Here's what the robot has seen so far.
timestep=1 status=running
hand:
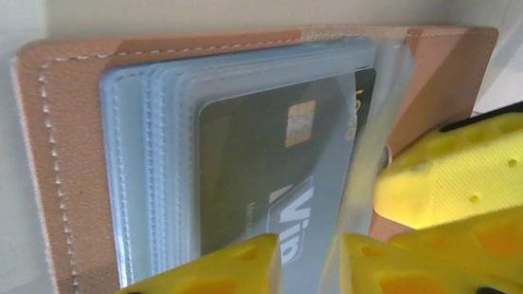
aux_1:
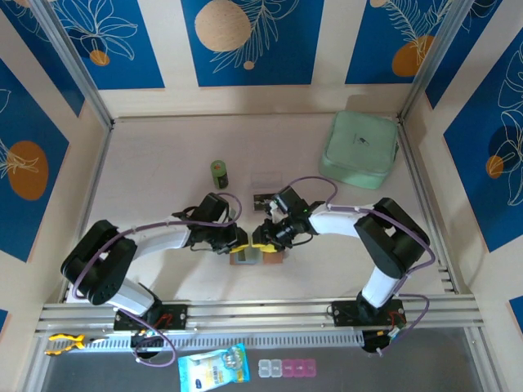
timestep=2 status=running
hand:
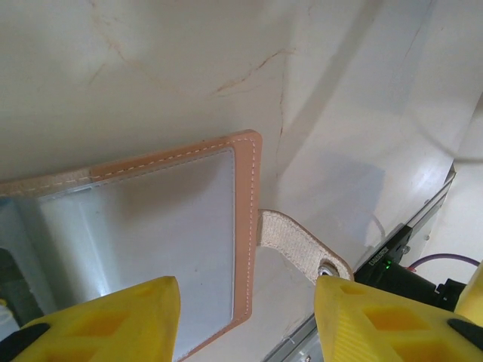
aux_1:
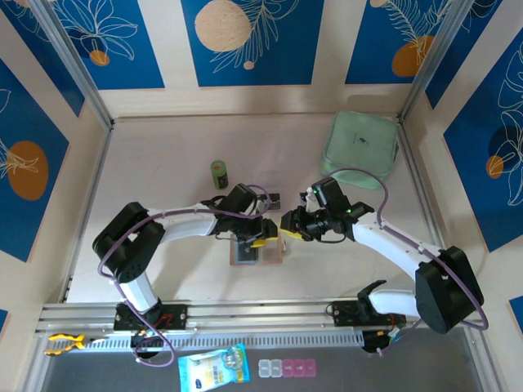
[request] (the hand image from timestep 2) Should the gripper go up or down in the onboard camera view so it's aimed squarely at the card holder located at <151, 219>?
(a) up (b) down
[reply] a
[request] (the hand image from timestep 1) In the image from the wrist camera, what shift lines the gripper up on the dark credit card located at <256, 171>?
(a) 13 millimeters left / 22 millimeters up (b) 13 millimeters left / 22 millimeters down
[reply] a
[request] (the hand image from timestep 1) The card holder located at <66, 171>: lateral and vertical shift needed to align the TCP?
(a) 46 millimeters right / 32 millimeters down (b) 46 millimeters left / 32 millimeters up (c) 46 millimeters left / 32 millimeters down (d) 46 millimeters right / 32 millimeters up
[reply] b
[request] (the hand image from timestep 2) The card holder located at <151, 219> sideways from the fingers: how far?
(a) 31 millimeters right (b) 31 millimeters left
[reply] b
